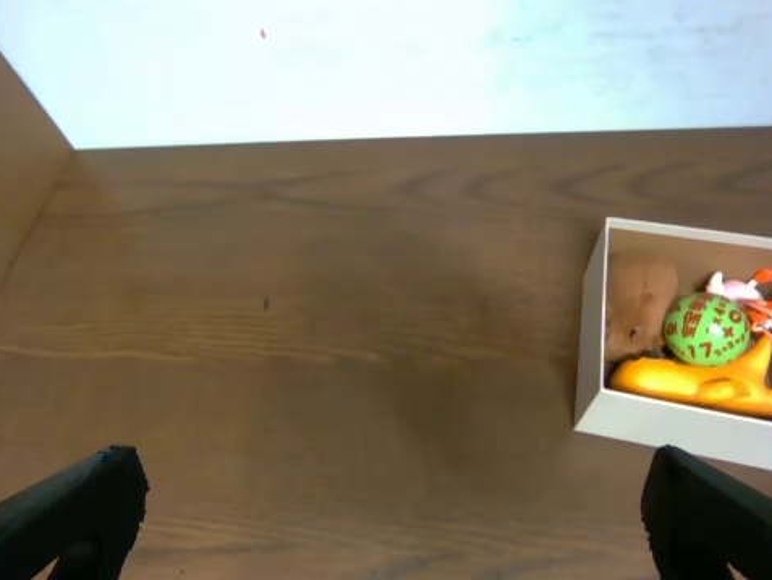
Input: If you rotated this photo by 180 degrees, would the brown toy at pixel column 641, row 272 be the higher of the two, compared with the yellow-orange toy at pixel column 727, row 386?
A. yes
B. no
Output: B
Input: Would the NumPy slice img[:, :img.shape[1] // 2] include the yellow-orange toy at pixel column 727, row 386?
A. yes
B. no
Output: B
